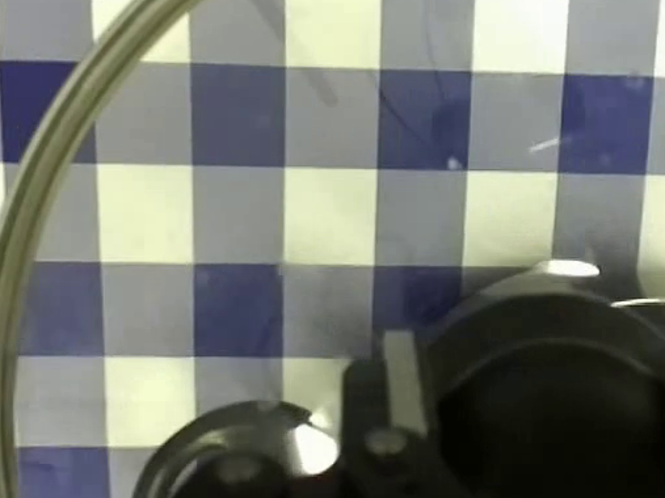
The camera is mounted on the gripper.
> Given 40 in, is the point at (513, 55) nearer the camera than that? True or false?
true
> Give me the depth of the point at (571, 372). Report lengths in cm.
That's 15.5 cm.
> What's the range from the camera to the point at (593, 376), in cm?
I'd say 15.4 cm.
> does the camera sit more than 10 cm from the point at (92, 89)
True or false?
true
